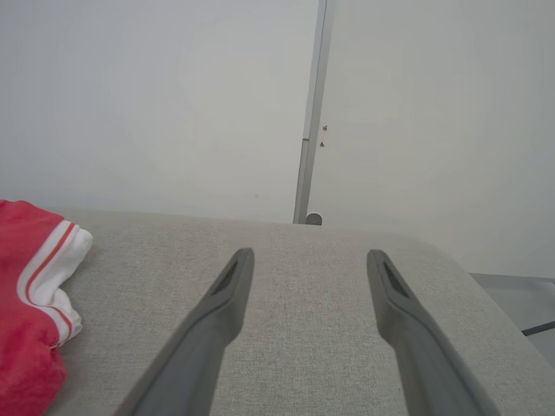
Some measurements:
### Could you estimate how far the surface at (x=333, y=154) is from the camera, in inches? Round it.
25 in

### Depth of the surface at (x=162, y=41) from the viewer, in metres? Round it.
0.51 m

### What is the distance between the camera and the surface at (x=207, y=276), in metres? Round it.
0.31 m

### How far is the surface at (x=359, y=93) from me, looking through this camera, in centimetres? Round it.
57 cm

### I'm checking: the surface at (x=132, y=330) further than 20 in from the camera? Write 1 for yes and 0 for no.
0

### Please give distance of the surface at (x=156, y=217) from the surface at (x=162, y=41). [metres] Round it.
0.31 m

